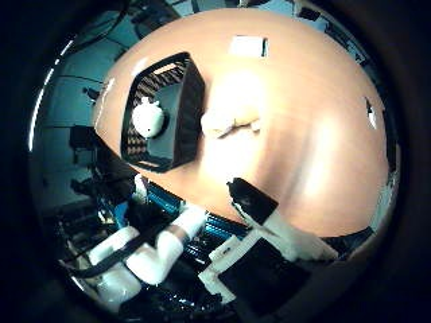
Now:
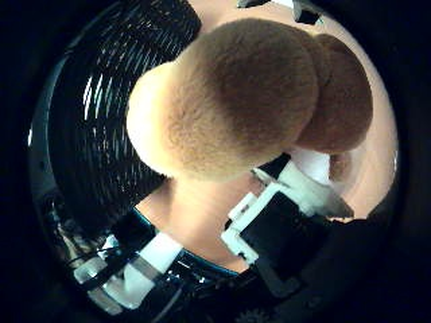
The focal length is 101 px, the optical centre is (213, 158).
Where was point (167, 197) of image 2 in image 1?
[195, 164]
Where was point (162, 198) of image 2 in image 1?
[191, 166]
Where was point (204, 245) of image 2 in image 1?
[220, 196]
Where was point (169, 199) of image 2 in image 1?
[196, 166]
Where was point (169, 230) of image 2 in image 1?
[195, 196]
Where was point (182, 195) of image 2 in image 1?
[206, 160]
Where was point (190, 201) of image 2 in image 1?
[210, 162]
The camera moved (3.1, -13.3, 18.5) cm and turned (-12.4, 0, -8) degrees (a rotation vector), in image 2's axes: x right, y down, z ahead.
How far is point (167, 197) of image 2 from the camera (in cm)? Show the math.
Match in image 1: (195, 164)
Lens distortion: small
Without the rotation = (195, 164) rotated by (12.4, 0, 8) degrees = (196, 139)
Disparity in y = 139 − 197 = -58 px
Pixels from centre = 139 − 158 = -19 px
Depth = (focal length × move down − pixels from centre × move ahead) ÷ disparity = (101 × (-13.3) − (-19) × 18.5) ÷ (-58) = (-1343.3 − (-351.5)) ÷ (-58) = -991.8 ÷ (-58) = 17.1 cm
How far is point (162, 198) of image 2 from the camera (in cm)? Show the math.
Match in image 1: (191, 166)
Lens distortion: too large to triangulate
Estimated depth ≈ 18.0 cm
